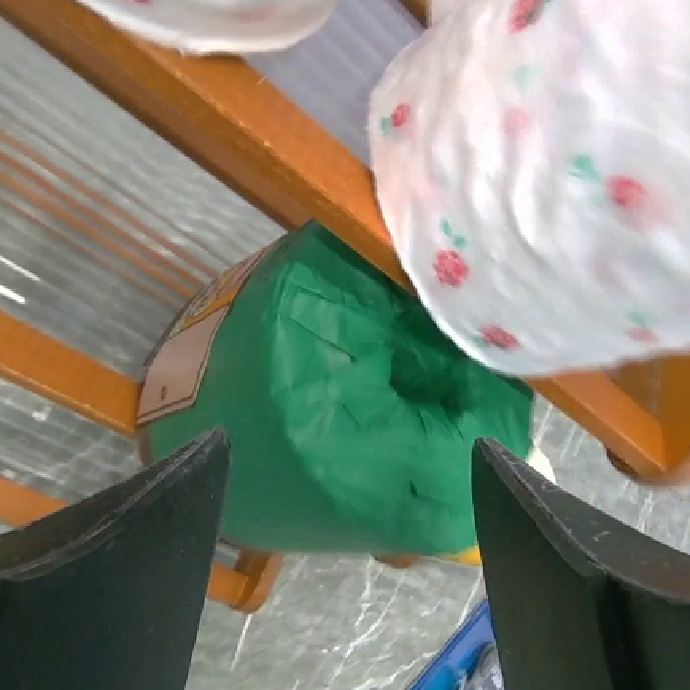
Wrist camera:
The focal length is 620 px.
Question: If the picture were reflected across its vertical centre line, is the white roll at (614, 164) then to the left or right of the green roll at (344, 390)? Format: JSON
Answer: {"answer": "left"}

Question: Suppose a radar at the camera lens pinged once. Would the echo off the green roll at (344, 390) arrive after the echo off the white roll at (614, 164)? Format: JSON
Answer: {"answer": "yes"}

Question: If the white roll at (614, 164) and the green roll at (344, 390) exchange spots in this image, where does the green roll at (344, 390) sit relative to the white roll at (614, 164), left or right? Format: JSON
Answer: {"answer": "right"}

